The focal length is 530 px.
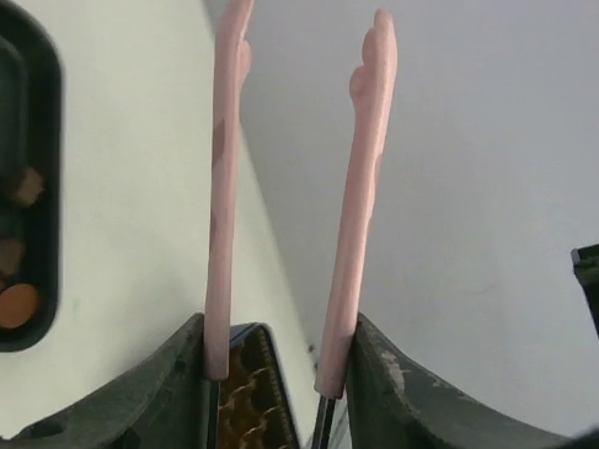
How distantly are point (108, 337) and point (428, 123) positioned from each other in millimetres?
493

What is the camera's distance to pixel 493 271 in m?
0.735

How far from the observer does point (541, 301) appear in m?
0.723

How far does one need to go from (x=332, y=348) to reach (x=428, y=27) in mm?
642

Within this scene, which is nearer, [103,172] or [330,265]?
[103,172]

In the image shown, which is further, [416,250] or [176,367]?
[416,250]

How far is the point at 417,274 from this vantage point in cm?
77.2

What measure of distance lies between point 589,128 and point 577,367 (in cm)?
32.2

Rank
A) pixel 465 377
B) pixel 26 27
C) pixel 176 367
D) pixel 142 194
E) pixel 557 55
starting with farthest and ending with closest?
pixel 465 377 → pixel 557 55 → pixel 142 194 → pixel 26 27 → pixel 176 367

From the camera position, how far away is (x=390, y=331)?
809 millimetres

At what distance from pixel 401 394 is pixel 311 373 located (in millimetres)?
684

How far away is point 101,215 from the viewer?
431 millimetres

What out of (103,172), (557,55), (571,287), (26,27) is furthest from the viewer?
(571,287)

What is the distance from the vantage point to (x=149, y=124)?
1.689 ft

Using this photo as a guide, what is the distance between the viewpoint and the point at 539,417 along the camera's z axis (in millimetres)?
766

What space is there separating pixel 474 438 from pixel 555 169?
68.8 centimetres

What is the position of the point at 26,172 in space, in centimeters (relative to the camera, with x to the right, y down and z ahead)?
(-18.0, -3.4, 34.6)

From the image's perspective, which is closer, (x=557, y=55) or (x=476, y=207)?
(x=557, y=55)

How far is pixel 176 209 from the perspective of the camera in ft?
1.735

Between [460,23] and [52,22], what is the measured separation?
1.554 ft

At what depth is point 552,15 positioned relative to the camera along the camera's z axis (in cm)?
63.6

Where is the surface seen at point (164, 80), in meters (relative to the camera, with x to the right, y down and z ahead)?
(-0.141, -0.148, 0.554)

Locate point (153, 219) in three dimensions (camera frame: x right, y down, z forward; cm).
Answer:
(-13.6, -0.4, 49.0)
